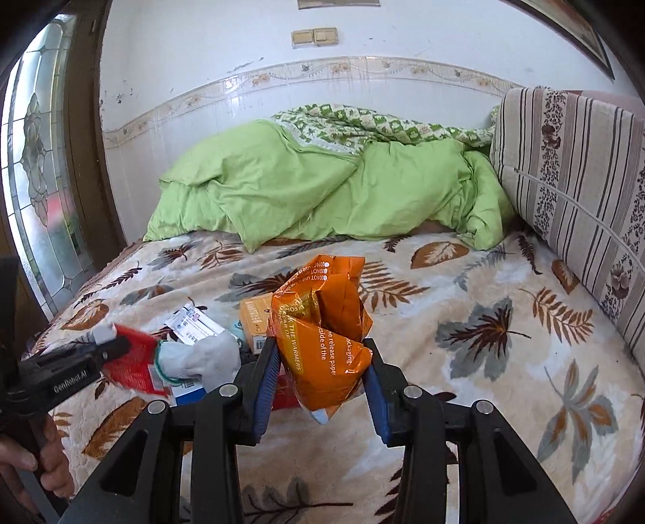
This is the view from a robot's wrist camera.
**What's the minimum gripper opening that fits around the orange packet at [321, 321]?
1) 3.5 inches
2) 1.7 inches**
2) 1.7 inches

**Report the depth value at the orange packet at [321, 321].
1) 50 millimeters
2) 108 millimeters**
2) 108 millimeters

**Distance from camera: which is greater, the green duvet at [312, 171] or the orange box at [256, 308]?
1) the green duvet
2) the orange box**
1) the green duvet

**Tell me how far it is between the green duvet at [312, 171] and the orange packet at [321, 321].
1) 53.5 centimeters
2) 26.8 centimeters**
1) 53.5 centimeters

